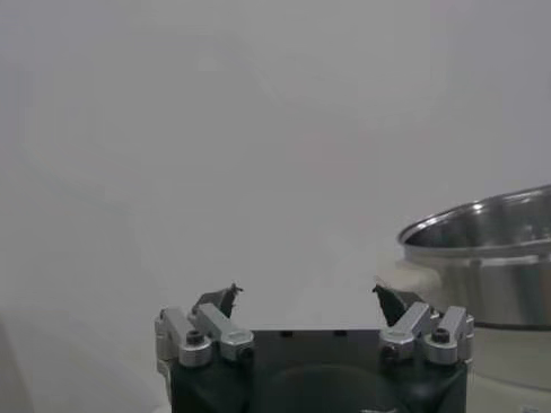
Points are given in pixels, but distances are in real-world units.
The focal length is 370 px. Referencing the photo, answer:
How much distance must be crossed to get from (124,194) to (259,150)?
245 millimetres

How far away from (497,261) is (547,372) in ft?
0.332

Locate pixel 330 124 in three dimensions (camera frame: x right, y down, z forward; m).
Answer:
(0.098, -0.146, 0.662)

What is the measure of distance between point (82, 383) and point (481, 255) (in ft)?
2.282

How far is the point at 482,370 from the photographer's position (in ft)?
1.080

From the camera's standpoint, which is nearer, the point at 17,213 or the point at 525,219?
the point at 525,219

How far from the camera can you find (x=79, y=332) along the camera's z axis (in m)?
0.667

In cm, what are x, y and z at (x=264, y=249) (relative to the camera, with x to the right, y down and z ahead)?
(-1.9, 7.9, 67.6)

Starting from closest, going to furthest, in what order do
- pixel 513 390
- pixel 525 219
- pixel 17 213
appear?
pixel 513 390 → pixel 525 219 → pixel 17 213

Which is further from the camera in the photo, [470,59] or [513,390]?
[470,59]

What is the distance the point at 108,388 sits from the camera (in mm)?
678

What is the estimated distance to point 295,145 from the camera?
0.661m

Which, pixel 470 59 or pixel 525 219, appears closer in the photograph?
pixel 525 219

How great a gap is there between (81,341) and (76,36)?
1.714ft

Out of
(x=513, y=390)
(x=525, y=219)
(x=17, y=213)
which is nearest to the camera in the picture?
(x=513, y=390)

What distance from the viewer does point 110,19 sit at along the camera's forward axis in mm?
618

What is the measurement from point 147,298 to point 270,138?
35.9 cm

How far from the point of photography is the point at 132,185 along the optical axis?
65.0 cm

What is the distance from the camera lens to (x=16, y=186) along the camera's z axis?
638mm

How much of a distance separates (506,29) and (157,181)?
2.295 feet

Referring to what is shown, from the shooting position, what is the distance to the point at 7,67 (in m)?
0.618

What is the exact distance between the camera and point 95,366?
26.49 inches

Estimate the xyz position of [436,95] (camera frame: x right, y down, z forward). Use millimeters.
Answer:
(297, -205, 674)
